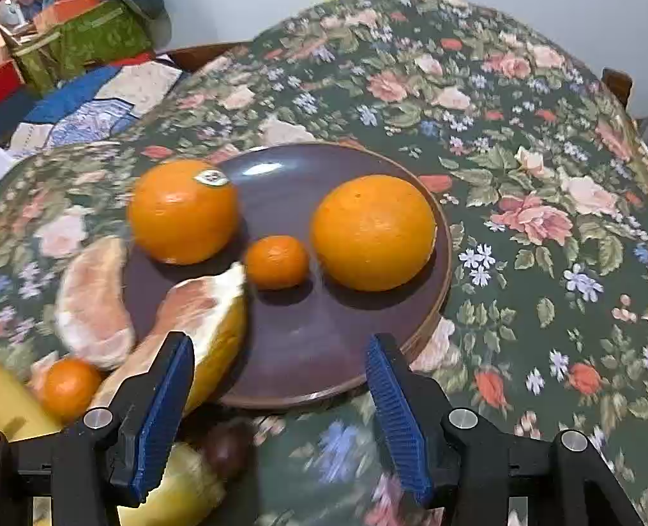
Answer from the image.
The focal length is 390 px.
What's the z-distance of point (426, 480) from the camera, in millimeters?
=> ~66 millimeters
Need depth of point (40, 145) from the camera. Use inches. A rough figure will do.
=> ~28 inches
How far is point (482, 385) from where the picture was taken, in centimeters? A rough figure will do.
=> ~17 centimeters
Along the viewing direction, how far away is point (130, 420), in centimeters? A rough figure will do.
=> ~7 centimeters
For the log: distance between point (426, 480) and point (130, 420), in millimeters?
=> ~63 millimeters
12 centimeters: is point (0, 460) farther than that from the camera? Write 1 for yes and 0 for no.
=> 0
